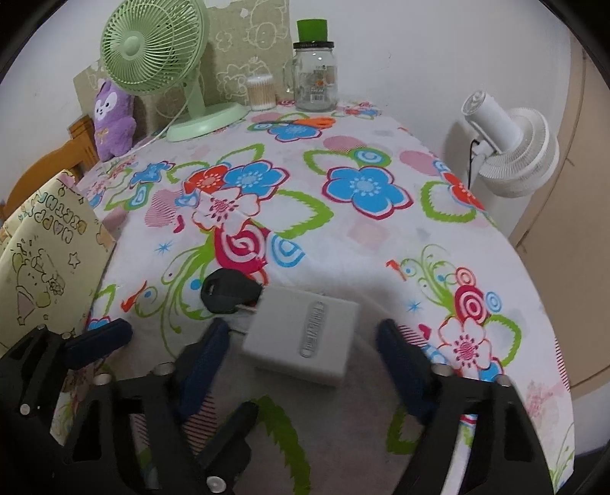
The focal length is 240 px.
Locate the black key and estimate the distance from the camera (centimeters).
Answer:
(229,291), 13.7 centimeters

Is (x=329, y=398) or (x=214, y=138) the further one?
(x=214, y=138)

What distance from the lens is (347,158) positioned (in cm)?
23.5

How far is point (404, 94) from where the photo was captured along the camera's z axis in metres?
0.442

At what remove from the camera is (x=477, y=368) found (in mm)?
96

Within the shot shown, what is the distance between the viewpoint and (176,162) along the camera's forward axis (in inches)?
10.85

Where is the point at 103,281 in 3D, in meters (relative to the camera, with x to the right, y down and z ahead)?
(-0.176, 0.018, 0.151)

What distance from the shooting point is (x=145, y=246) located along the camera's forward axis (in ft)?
0.563

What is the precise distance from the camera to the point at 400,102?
0.461 metres

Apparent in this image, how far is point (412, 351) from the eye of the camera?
0.080 m

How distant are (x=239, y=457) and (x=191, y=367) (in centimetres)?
4.1

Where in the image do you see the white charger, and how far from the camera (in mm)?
(303, 335), 100 mm

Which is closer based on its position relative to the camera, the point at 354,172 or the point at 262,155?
the point at 354,172

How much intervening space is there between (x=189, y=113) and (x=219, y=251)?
1.237ft

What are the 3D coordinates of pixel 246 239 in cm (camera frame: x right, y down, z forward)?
(-4.1, -1.5, 16.6)

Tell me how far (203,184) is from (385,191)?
0.182 meters

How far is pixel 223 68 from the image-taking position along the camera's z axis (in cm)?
36.9

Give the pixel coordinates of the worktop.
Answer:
(343, 244)

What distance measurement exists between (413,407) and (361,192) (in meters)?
0.172

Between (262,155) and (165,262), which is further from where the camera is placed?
(262,155)
